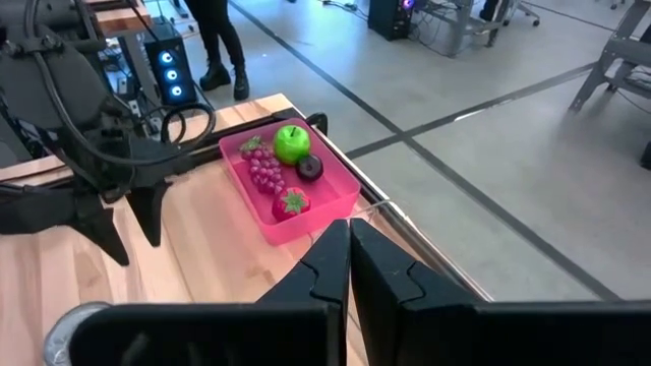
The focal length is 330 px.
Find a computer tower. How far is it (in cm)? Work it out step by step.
Pixel: (392, 26)
Edge pixels: (367, 20), (410, 20)
Size in pixels = 410 - 367 = 43 px
Physical size ≈ 46.8 cm
Depth = focal length * physical size / size in pixels = 330 * 46.8 / 43 = 359.2 cm
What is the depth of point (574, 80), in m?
2.90
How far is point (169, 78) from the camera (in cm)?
227.0
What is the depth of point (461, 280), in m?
0.51
